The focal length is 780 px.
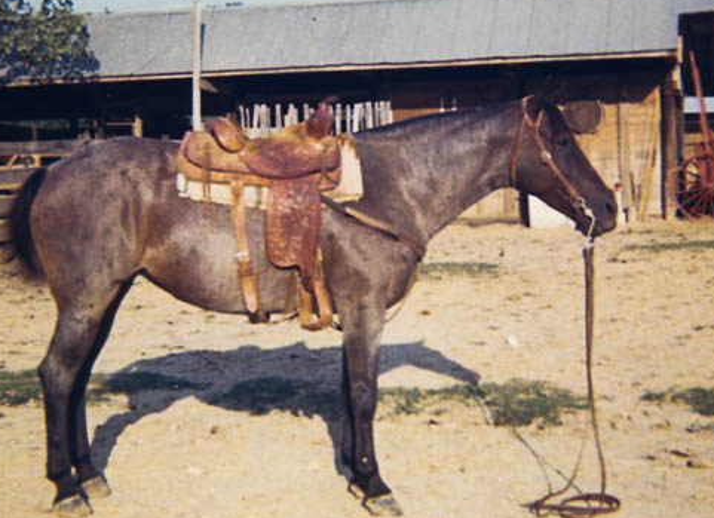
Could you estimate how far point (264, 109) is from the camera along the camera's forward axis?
18.5 metres

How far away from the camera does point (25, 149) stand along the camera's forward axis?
13140 millimetres

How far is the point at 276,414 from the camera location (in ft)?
18.6

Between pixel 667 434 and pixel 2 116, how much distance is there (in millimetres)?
19749

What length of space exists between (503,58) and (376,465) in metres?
14.5

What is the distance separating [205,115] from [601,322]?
14222 millimetres

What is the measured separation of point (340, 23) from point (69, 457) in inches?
678

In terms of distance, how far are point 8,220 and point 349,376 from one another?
215cm

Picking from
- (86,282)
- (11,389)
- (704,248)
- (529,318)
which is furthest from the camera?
(704,248)

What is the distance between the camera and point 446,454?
4.84 meters

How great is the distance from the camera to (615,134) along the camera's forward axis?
17863 mm

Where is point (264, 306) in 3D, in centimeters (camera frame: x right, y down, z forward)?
(-51, 26, 428)

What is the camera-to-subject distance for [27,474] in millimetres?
4619

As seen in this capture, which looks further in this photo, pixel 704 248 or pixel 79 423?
pixel 704 248

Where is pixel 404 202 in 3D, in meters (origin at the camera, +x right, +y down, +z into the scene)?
(0.26, -0.31, 4.34)

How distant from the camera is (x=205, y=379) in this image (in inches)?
259

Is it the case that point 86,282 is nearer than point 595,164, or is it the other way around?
point 86,282

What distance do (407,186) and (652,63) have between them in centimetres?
1528

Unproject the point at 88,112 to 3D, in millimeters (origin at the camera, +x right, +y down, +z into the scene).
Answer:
(-6992, -3826, 19946)

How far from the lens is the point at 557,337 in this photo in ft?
25.0

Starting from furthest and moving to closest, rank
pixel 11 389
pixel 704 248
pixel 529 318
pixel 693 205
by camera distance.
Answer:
pixel 693 205
pixel 704 248
pixel 529 318
pixel 11 389

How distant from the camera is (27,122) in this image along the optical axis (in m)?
20.5

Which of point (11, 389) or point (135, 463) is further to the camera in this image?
point (11, 389)
